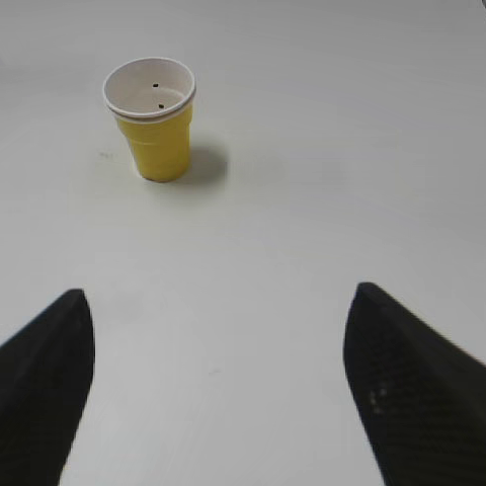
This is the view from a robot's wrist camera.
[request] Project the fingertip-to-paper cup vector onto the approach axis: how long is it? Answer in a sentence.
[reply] The along-axis distance from the fingertips to the paper cup works out to 323 millimeters.
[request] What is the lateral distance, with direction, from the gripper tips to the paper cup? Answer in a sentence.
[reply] The sideways correction needed to align the end effector with the paper cup is 54 millimeters left.
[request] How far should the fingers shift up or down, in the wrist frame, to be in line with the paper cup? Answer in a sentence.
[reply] In the tool frame, the up-or-down offset from the tool line to the paper cup is 3 millimeters up.
